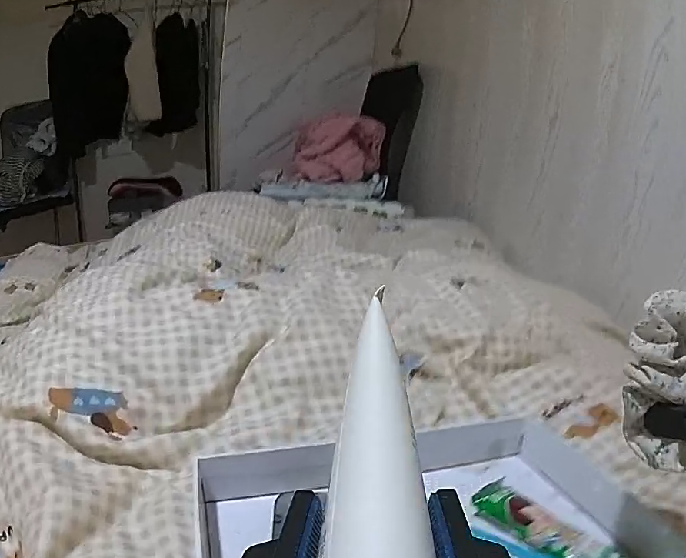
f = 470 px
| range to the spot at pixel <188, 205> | 99.5 cm |
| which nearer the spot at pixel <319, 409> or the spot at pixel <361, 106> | the spot at pixel <319, 409> |
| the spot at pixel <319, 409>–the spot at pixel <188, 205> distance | 72.9 cm |
